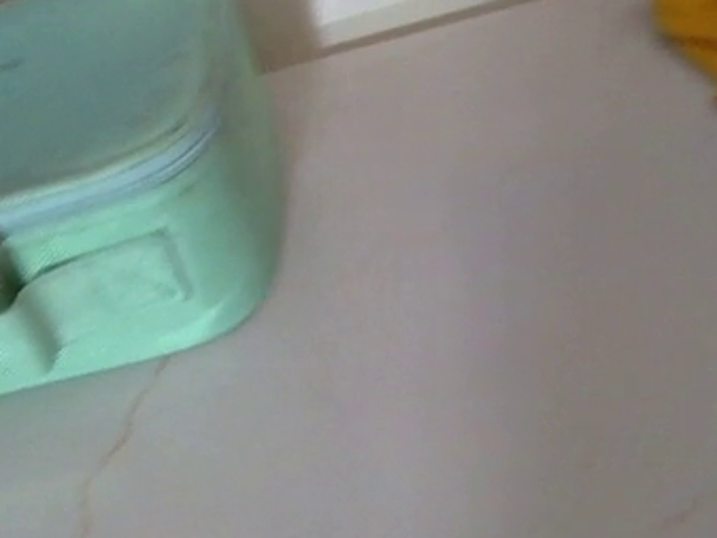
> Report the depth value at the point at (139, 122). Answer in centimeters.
around 29.1 cm
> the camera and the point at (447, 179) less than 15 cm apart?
no
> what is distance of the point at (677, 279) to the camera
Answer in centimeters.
around 30.5 cm
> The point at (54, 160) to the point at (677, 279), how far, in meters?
around 0.223 m
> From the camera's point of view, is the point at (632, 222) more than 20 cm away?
yes
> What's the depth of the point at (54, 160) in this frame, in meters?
around 0.289 m
